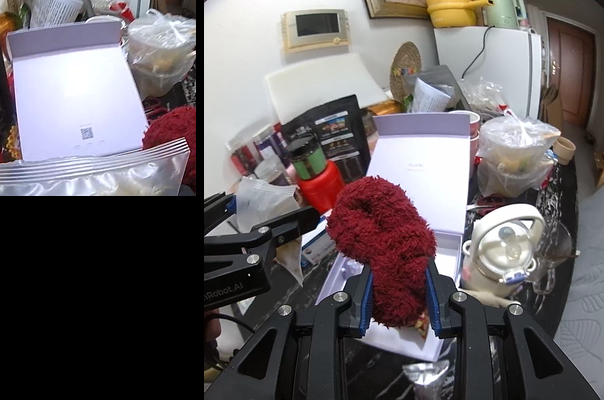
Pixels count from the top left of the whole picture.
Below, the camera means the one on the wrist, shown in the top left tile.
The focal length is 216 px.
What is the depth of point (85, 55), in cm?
41.6
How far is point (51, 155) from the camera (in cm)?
33.6
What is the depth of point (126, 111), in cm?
37.9
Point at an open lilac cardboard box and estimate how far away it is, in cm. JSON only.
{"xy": [78, 107], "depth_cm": 37.2}
